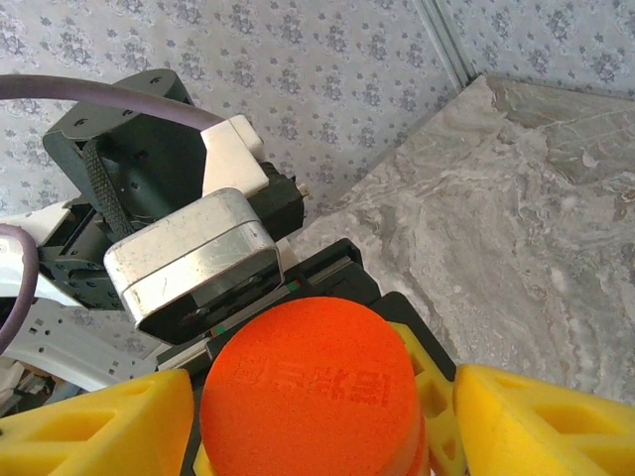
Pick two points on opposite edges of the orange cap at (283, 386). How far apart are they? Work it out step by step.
Actual size ≈ 4.7 cm
Edge pixels: (204, 386), (415, 386)
Apparent size = 415 − 204 = 211 px
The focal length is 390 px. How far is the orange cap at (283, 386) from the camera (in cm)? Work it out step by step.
Depth = focal length × actual size / apparent size = 390 × 4.7 / 211 = 8.7 cm
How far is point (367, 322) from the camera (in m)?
0.09
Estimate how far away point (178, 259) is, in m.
0.10
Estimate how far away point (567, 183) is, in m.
0.49
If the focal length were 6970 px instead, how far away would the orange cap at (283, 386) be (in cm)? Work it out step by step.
Depth = focal length × actual size / apparent size = 6970 × 4.7 / 211 = 155.3 cm
